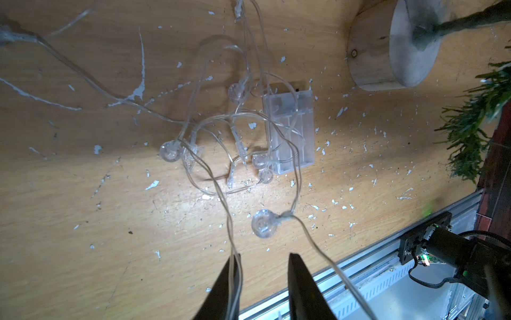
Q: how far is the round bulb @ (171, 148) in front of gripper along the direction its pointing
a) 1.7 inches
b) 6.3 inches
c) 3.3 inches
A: c
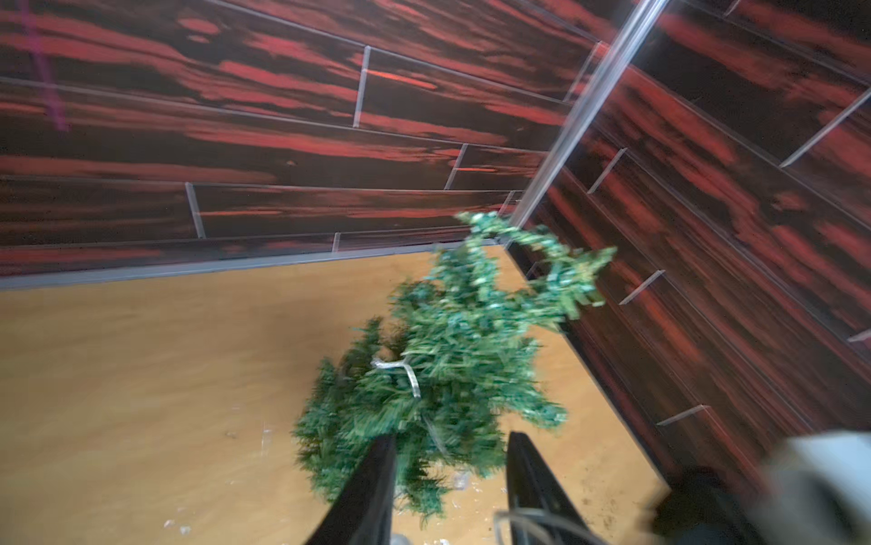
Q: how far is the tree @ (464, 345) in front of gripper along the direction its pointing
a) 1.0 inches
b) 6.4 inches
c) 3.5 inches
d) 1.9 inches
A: c
